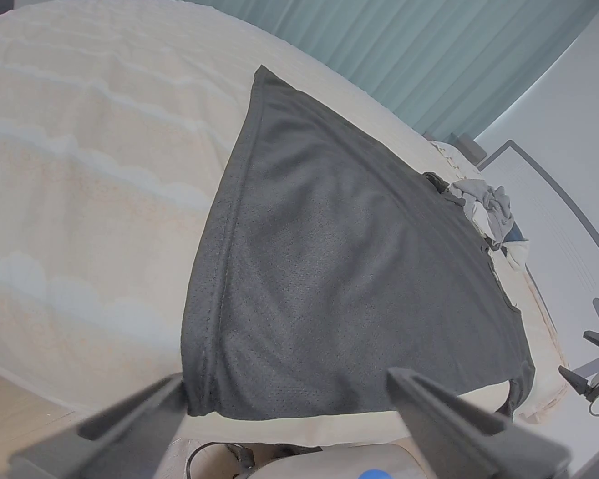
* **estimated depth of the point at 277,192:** 16.6cm.
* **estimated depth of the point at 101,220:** 9.3cm.
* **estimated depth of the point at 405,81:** 135.0cm.
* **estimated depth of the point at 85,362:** 6.7cm.
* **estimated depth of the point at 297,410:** 9.6cm.
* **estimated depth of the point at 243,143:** 18.3cm.
